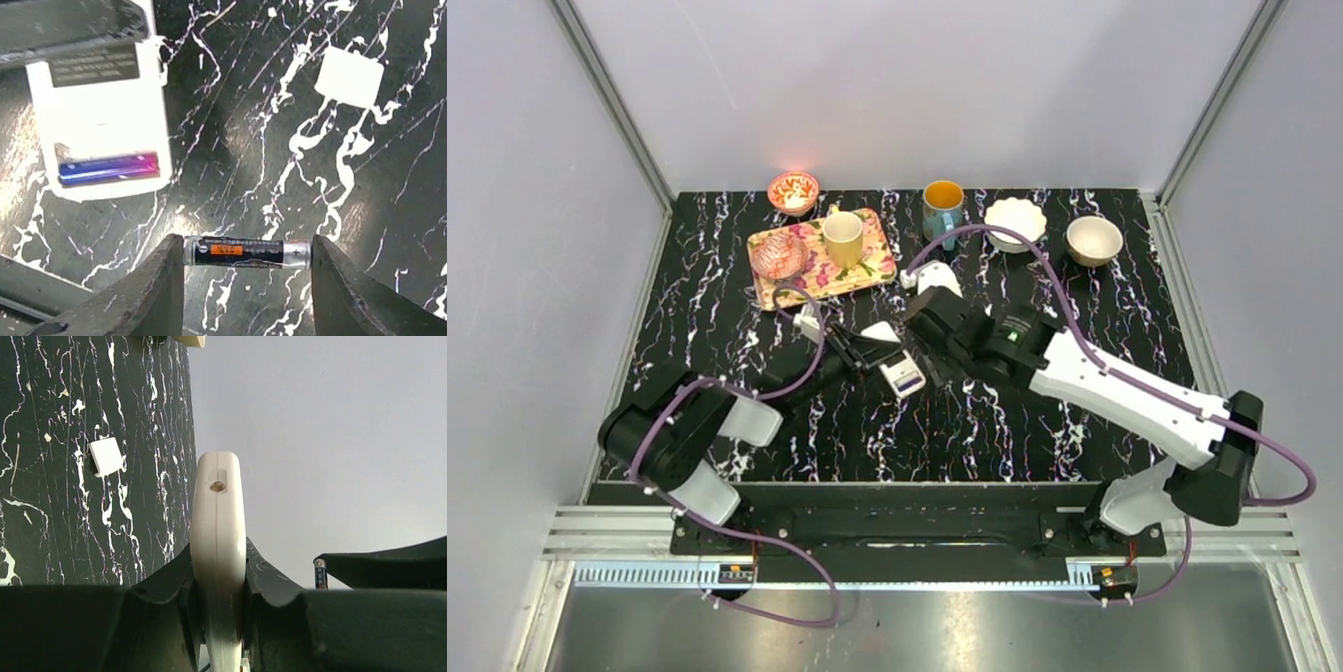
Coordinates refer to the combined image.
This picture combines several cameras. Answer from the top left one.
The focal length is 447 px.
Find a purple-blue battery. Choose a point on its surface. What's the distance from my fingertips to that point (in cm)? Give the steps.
Where the fingertips would meet: at (251, 248), depth ≈ 14.9 cm
Purple-blue battery: at (110, 168), depth ≈ 19.9 cm
Ahead = object depth - fingertip depth = 19.9 - 14.9 = 5.0 cm
Right of the fingertips ≈ -6.4 cm
Down from the fingertips ≈ -2.9 cm
Total distance = √(ahead² + right² + down²) = √(5.0² + (-6.4)² + (-2.9)²) = 8.6 cm
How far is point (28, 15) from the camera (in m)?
0.168
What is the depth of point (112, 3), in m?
0.176
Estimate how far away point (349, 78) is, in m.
0.349
